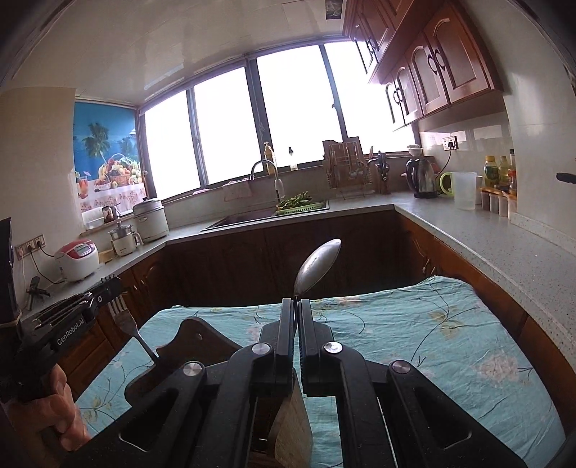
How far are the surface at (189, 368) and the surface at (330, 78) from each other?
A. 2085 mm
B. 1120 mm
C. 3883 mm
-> A.
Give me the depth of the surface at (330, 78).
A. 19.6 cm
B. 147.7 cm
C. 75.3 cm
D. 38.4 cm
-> B.
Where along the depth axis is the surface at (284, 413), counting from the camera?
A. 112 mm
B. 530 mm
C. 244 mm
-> A.
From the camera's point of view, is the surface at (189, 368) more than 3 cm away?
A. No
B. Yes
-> B.
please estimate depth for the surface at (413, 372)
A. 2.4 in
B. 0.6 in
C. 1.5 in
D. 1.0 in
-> A.
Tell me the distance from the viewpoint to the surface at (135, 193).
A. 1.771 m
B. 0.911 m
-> A.
